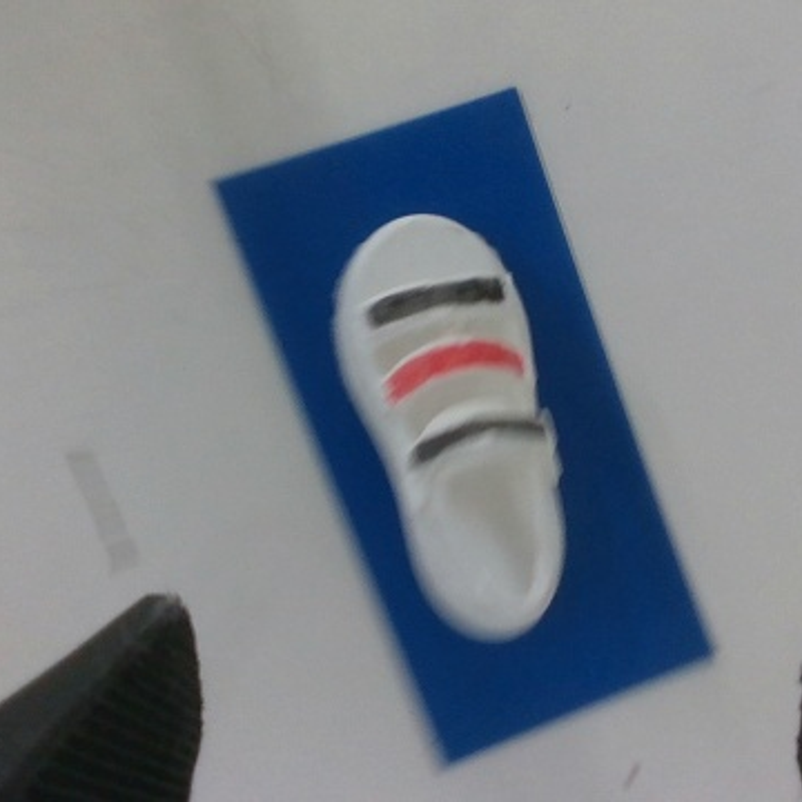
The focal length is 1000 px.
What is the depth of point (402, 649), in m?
0.310
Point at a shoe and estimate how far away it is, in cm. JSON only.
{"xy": [462, 411], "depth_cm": 27.5}
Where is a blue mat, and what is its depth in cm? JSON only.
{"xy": [591, 584], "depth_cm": 31.9}
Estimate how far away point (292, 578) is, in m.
0.307
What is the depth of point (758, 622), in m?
0.327
